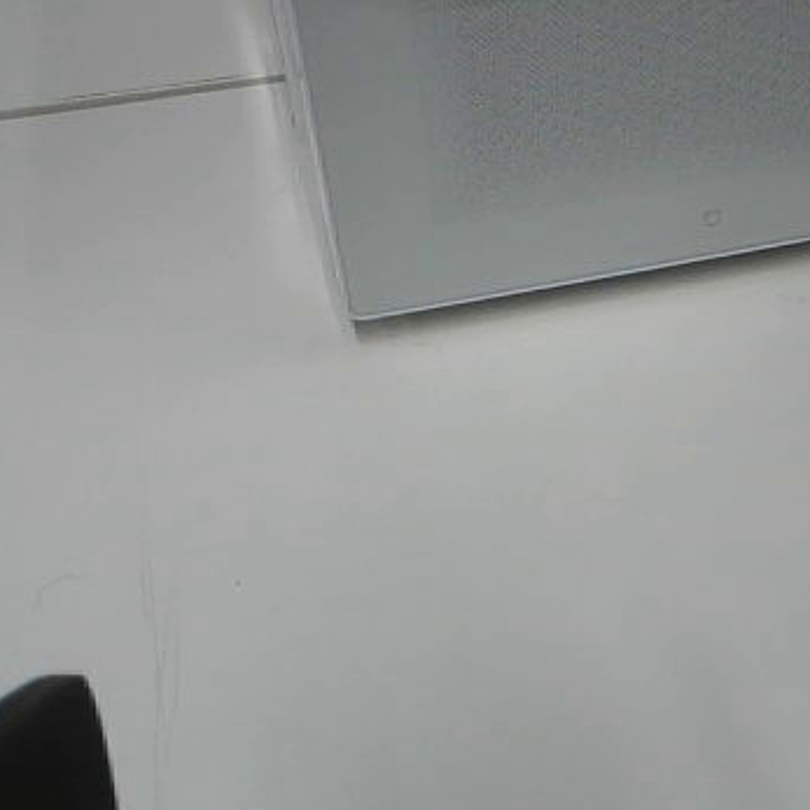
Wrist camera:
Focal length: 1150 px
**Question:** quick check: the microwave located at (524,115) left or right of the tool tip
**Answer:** left

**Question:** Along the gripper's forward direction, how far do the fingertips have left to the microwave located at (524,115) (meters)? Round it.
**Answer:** 0.37

